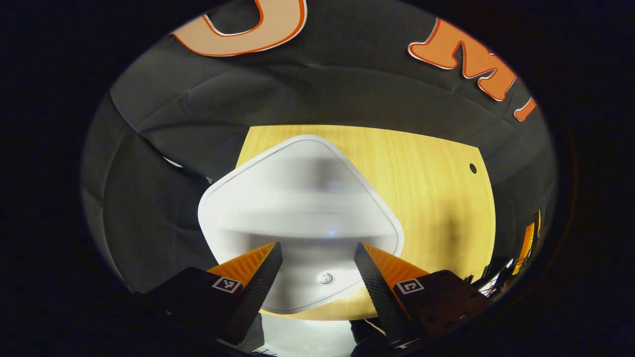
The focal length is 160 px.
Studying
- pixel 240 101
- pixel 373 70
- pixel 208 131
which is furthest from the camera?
pixel 208 131

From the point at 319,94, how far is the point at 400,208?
44.0 centimetres

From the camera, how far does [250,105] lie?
38.6 cm

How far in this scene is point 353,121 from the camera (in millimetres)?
476

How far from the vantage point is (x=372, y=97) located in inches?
13.48

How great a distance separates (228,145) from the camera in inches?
21.97

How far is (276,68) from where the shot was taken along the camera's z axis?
25.0cm

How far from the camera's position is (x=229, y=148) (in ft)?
1.879

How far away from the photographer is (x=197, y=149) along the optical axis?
1.605 feet

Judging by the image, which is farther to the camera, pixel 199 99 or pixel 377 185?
pixel 377 185

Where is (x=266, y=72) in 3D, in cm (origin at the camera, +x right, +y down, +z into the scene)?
(-11.2, -27.8, 26.0)

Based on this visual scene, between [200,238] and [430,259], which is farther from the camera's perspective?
[200,238]

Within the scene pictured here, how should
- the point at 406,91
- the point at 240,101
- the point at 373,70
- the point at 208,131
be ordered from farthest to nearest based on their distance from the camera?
the point at 208,131 > the point at 240,101 > the point at 406,91 > the point at 373,70

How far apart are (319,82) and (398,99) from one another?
213mm

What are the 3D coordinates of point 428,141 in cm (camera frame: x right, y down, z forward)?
(45.2, -18.7, 51.0)

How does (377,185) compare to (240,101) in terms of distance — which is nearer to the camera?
(240,101)

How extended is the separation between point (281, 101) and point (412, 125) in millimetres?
441

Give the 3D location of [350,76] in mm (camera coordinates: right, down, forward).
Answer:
(75, -267, 273)

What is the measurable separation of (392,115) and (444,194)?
1.257ft

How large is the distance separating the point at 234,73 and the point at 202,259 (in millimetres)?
753

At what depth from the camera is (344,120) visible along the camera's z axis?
0.478 metres

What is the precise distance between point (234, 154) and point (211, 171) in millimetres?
164

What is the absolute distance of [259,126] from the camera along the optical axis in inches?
21.01
